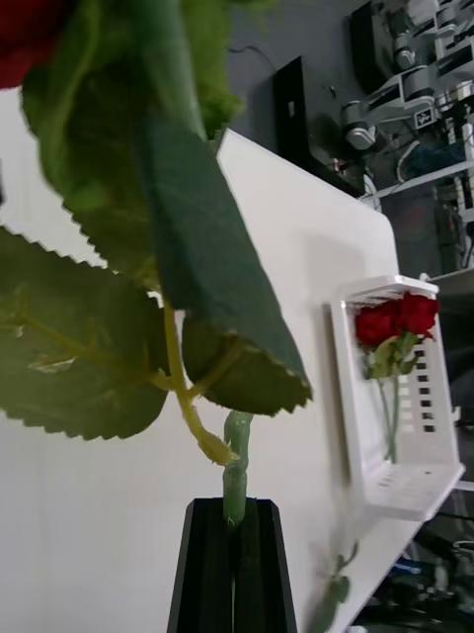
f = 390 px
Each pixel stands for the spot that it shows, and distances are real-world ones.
Operator: distance from the spot at pixel (22, 567) to the spot at pixel (423, 237)?
Robot: roughly 4.052 m
Operator: Which sits closer to the camera, the spot at pixel (22, 567) or the spot at pixel (120, 546), in this frame?
Robot: the spot at pixel (22, 567)
Operator: Using depth, how far is the spot at pixel (261, 136) from the spot at pixel (29, 566)?
Robot: roughly 1.950 m
Operator: Let me know the depth of the spot at pixel (309, 11).
Robot: roughly 2.510 m
